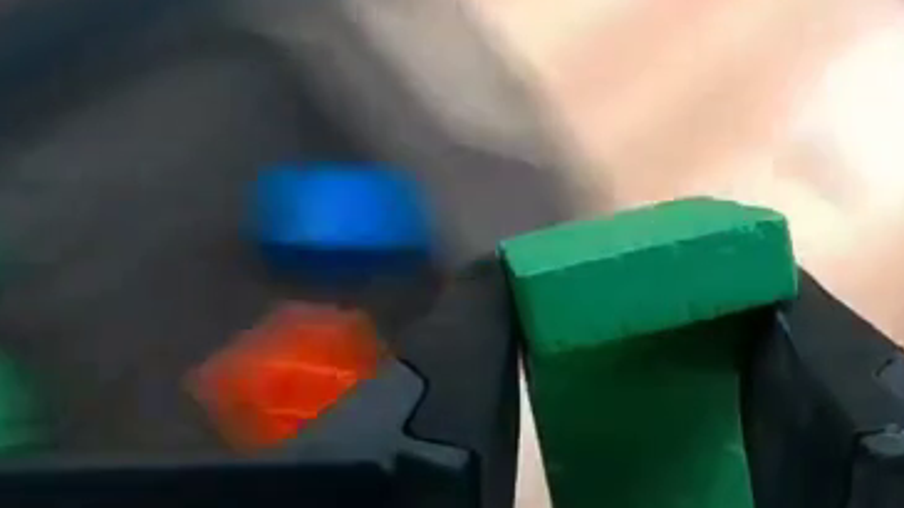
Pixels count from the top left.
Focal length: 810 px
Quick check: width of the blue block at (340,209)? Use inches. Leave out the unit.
1.7
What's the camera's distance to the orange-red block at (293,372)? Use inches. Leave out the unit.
7.5
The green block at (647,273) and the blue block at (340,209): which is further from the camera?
blue block
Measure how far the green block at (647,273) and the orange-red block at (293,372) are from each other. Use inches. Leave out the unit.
5.2
